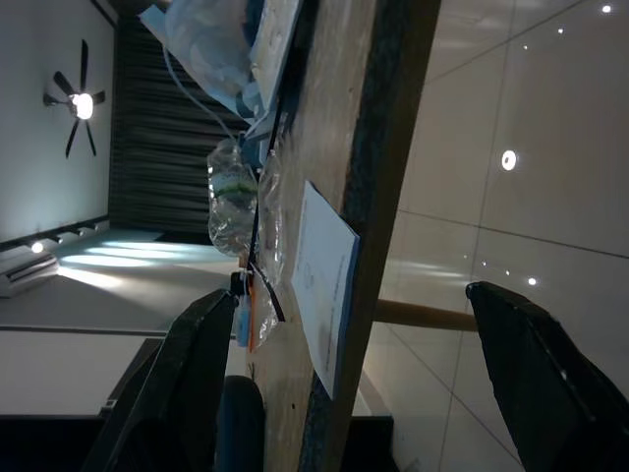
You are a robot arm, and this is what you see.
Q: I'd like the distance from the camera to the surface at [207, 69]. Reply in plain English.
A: It's about 398 millimeters away.
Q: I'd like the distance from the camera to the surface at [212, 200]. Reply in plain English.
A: It's about 524 millimeters away.
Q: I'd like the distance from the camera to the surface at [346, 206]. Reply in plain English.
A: It's about 147 millimeters away.
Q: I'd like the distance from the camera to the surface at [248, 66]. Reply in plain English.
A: It's about 397 millimeters away.
